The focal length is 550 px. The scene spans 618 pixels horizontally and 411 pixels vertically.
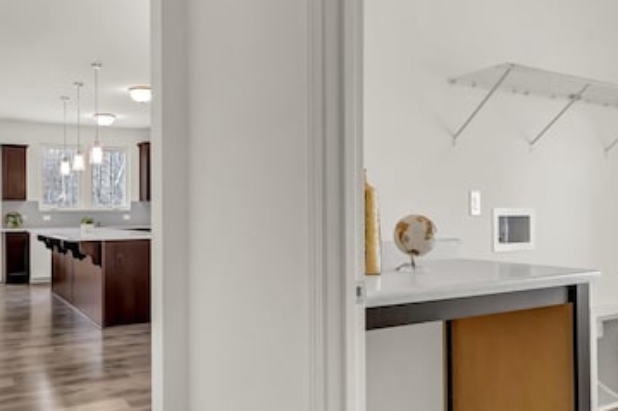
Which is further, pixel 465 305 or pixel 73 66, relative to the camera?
pixel 73 66

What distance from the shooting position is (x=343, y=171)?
137cm

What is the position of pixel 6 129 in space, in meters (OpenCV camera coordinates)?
(-4.96, -1.26, 8.49)

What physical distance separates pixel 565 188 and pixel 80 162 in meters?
5.76

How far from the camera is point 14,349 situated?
4.15 metres

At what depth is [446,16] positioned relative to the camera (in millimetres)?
2732

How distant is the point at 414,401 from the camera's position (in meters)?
2.56

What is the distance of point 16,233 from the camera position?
27.0 feet

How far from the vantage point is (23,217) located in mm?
8654

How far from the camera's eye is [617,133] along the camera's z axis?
362cm

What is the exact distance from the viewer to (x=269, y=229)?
152 cm

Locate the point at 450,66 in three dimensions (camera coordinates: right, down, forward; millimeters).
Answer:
(625, -634, 2729)

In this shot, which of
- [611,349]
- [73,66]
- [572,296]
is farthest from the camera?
[73,66]

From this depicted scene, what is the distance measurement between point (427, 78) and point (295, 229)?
58.0 inches

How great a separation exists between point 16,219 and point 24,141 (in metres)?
1.32

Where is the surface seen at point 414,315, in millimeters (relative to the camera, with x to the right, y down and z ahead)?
(318, 348, 1807)

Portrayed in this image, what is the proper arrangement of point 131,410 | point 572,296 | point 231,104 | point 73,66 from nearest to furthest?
point 231,104
point 572,296
point 131,410
point 73,66

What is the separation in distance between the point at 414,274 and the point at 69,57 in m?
4.46

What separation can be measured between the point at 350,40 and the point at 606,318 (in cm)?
288

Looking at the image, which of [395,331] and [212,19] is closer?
[212,19]

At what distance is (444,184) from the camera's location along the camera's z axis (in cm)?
270

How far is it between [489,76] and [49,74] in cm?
486
